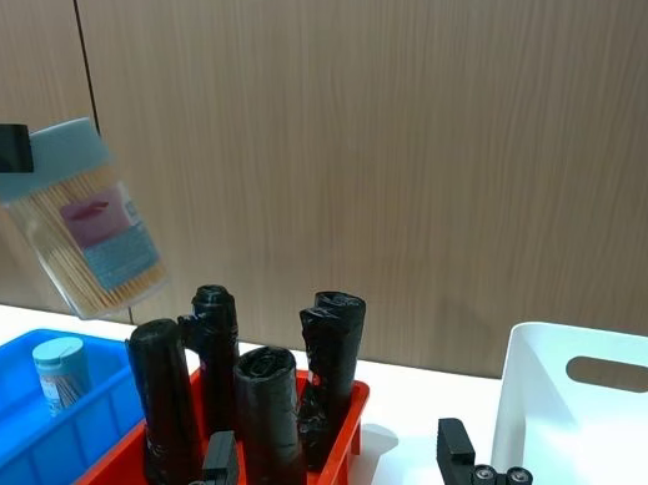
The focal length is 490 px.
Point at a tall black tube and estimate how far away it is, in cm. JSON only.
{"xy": [155, 347], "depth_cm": 36.2}
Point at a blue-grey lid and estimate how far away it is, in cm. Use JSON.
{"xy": [69, 148], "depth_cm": 19.8}
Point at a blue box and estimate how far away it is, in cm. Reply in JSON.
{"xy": [5, 456], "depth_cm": 38.0}
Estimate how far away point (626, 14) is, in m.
0.436
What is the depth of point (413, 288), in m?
0.599
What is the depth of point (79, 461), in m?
0.454
